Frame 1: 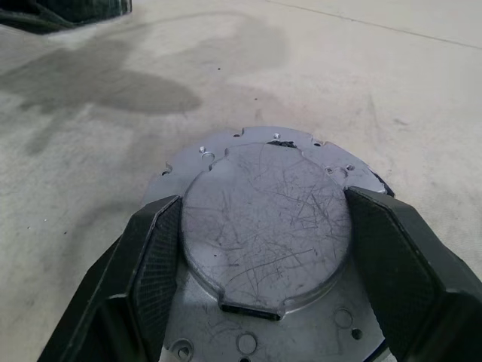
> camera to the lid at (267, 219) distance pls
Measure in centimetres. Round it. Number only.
10
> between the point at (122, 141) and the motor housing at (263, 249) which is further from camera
point at (122, 141)
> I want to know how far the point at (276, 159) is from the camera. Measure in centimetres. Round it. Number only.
11
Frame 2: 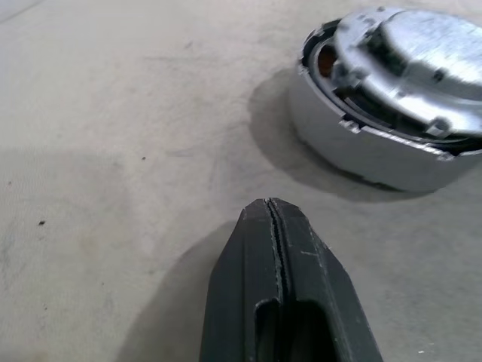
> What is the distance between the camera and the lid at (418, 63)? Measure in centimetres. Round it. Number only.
10
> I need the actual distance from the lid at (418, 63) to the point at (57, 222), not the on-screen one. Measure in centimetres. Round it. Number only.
13
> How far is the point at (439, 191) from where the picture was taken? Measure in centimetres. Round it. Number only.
12
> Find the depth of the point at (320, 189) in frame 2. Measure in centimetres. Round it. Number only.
12
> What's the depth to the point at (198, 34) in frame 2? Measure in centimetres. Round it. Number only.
17
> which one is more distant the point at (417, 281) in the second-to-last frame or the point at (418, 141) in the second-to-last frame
point at (418, 141) in the second-to-last frame
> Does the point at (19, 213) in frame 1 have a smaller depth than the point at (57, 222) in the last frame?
No
